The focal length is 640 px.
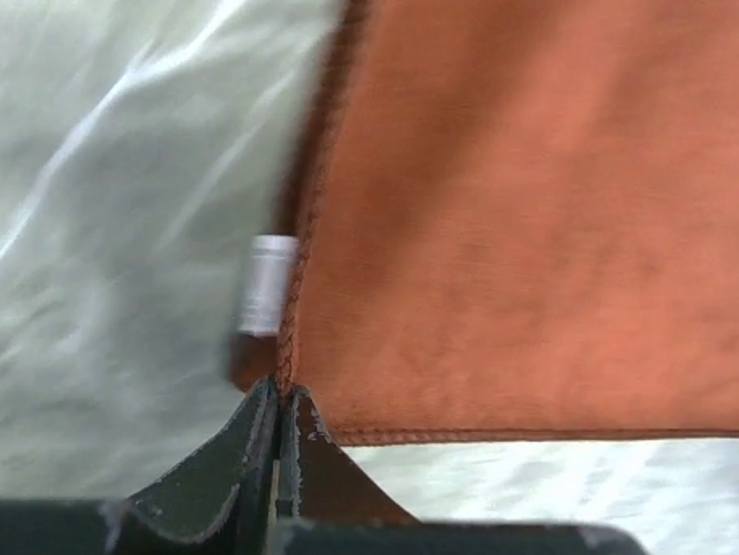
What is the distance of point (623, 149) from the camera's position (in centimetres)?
19.8

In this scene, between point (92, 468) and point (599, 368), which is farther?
point (599, 368)

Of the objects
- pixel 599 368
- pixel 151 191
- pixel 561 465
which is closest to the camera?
pixel 151 191

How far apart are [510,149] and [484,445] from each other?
121 millimetres

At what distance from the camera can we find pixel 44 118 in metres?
0.126

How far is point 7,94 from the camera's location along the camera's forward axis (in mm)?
121

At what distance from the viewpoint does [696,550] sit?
0.400 metres

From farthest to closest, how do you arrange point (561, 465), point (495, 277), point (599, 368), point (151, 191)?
point (561, 465)
point (599, 368)
point (495, 277)
point (151, 191)

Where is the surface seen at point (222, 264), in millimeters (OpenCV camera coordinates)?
(-37, -3, 158)

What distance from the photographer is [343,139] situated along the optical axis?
5.97 inches

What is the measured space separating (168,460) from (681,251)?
18.5 centimetres

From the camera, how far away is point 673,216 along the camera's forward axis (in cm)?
22.2

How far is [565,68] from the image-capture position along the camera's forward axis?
0.574 feet

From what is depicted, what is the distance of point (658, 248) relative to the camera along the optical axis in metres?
0.224

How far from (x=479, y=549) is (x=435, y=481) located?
214 millimetres

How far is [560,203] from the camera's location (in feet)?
0.633

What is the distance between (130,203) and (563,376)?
0.504 ft

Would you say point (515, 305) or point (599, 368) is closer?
point (515, 305)

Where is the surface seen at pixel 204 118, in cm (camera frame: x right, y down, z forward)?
(-3.8, -3.6, 14.4)

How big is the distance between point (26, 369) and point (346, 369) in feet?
0.263

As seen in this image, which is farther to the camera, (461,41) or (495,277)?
(495,277)

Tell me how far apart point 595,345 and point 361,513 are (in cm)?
16.7

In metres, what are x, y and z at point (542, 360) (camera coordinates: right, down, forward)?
(0.057, 0.027, 0.213)
